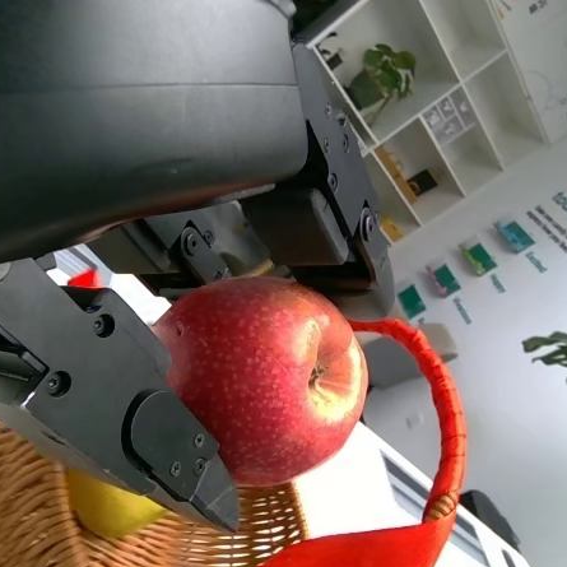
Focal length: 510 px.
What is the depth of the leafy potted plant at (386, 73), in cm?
335.5
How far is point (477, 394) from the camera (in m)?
2.864
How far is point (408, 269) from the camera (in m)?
3.739
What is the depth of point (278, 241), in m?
0.152
